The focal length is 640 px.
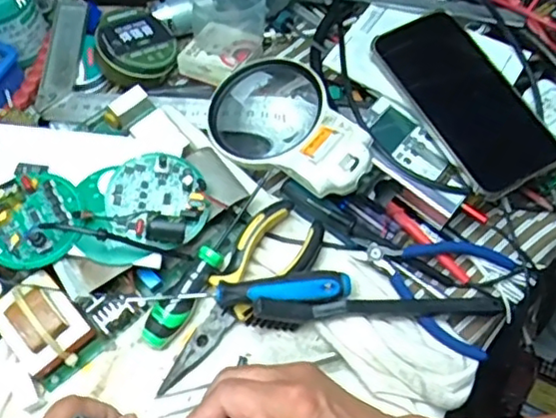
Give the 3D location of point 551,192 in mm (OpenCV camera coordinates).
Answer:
(217, -13, 508)

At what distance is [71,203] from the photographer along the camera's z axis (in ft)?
1.473

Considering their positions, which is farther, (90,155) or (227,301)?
(90,155)

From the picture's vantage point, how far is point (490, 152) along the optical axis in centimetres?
51.6

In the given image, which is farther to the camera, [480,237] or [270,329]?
[480,237]

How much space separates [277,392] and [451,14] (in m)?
0.345

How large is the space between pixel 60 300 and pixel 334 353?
19.1 cm

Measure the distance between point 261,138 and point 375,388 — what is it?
0.224 metres

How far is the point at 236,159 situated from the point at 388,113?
0.129 meters

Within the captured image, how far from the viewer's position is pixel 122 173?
0.457 m

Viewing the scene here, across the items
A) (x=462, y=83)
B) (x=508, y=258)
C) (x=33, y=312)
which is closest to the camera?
(x=33, y=312)

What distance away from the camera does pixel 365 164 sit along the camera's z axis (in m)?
0.458

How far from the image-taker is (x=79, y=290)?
0.433m

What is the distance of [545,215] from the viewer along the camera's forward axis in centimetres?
51.0

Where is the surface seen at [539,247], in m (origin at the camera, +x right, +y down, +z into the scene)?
(0.210, 0.031, 0.515)

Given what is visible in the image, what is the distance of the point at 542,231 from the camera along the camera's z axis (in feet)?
1.683

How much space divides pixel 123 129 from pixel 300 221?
15.8 centimetres

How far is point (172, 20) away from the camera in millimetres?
559

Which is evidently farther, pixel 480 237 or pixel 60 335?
pixel 480 237

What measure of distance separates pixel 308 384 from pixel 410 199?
0.581 ft

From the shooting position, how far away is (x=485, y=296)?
1.546ft

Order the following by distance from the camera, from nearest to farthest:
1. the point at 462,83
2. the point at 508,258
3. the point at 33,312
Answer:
the point at 33,312
the point at 508,258
the point at 462,83

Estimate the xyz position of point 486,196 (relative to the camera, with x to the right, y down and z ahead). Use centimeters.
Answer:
(15.4, -1.0, 47.4)
